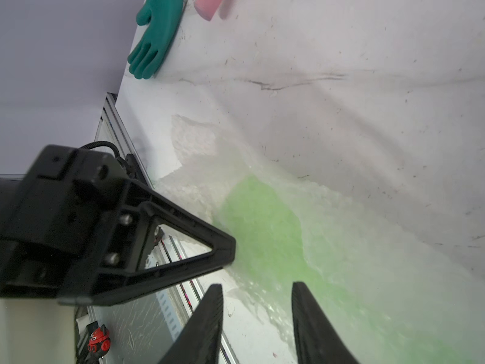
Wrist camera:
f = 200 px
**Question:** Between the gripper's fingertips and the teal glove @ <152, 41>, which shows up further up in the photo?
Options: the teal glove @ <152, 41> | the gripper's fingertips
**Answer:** the teal glove @ <152, 41>

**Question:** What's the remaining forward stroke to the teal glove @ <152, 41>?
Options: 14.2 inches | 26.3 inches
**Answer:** 14.2 inches

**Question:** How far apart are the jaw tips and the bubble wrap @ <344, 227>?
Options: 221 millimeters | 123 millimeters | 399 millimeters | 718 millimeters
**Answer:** 123 millimeters

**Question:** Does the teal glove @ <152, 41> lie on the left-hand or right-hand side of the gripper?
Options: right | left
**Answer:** left

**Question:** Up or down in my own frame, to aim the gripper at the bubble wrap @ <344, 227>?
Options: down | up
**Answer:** down

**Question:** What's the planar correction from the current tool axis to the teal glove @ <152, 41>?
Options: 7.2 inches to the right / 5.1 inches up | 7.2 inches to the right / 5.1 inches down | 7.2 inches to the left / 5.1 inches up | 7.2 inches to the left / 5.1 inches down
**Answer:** 7.2 inches to the left / 5.1 inches up

